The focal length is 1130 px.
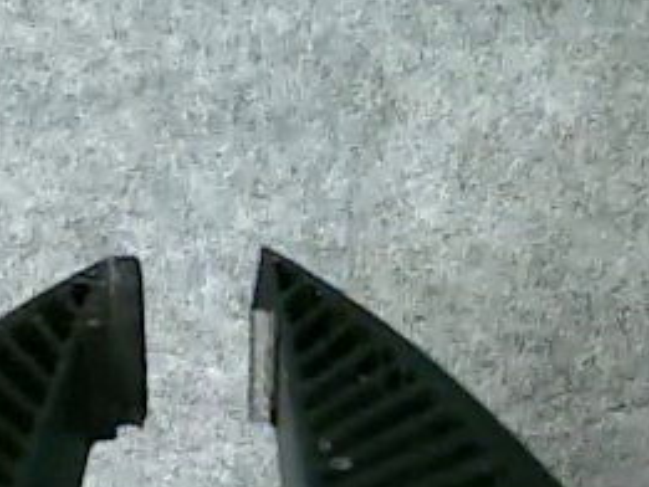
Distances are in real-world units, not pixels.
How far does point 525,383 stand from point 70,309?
0.460 feet

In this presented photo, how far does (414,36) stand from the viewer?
0.688ft

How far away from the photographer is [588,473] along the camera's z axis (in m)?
0.254

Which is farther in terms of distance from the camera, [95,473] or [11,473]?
[95,473]

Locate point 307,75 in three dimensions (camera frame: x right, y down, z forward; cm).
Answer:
(-0.3, -3.1, 21.0)

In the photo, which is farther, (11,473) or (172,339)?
(172,339)

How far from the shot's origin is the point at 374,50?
210 millimetres

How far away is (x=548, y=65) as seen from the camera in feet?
0.707

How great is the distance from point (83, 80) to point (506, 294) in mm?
94

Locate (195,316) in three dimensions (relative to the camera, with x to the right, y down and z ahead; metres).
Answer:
(-0.026, 0.015, 0.228)

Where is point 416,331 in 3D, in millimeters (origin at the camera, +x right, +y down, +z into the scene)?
(18, 17, 236)

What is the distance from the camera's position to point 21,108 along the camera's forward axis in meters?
0.206

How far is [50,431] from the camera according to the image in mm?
106

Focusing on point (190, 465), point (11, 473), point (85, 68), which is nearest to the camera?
point (11, 473)

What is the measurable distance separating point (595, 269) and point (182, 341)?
83 millimetres

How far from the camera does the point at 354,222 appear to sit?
22.4 cm

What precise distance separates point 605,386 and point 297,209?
75mm

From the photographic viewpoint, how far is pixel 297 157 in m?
0.217

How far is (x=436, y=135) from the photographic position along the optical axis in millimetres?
219

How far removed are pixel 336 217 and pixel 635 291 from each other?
0.062m

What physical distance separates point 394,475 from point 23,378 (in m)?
0.038

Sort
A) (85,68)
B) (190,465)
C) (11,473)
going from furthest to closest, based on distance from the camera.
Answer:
(190,465) → (85,68) → (11,473)
